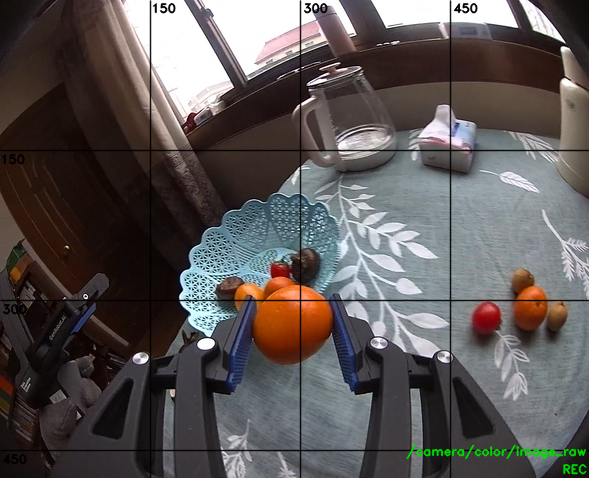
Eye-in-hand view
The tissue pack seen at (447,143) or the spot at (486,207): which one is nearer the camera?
The spot at (486,207)
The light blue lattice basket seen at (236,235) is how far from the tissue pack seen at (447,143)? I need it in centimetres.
Approximately 37.2 cm
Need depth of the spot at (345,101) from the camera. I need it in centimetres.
Approximately 33.9 cm
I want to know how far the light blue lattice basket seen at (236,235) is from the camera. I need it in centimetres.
Approximately 34.6 cm
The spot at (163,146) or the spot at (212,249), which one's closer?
The spot at (212,249)
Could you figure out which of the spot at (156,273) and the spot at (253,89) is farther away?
The spot at (156,273)
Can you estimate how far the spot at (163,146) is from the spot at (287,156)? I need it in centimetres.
Approximately 53.2 cm
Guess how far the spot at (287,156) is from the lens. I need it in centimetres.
Approximately 75.5 cm
